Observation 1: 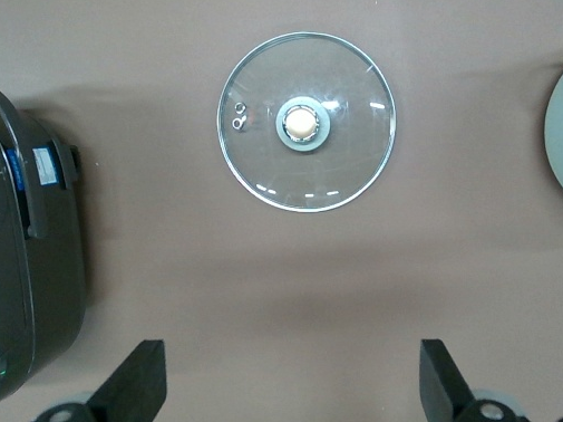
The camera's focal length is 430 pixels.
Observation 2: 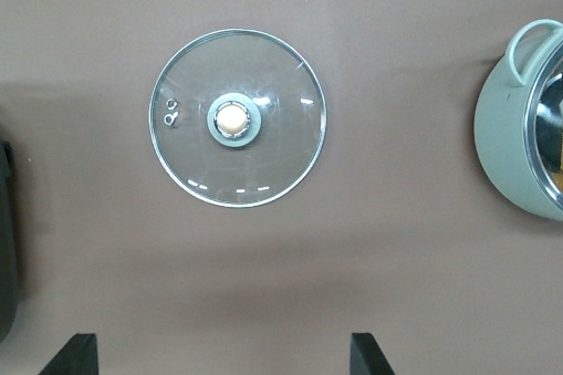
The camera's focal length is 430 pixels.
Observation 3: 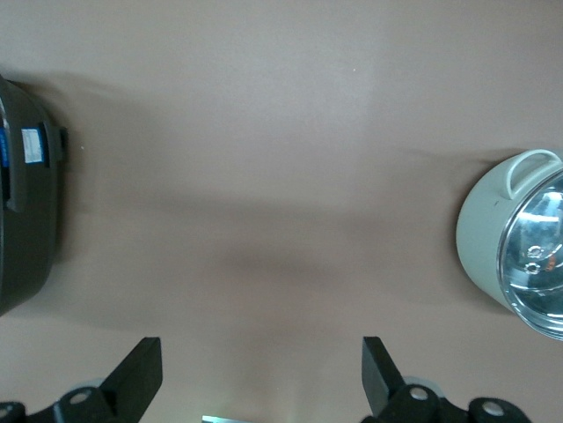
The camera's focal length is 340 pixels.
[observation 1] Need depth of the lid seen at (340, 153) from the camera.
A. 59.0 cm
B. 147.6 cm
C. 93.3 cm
A
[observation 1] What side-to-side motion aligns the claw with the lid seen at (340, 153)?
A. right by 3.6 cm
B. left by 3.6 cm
A
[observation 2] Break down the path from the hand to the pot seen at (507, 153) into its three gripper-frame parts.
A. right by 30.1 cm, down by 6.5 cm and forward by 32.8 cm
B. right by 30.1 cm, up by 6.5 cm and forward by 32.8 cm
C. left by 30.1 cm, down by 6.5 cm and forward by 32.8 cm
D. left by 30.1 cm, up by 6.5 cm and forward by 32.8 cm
B
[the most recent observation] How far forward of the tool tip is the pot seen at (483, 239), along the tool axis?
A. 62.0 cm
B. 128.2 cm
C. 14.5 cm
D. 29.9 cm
D
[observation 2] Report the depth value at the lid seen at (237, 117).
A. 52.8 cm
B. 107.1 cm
A
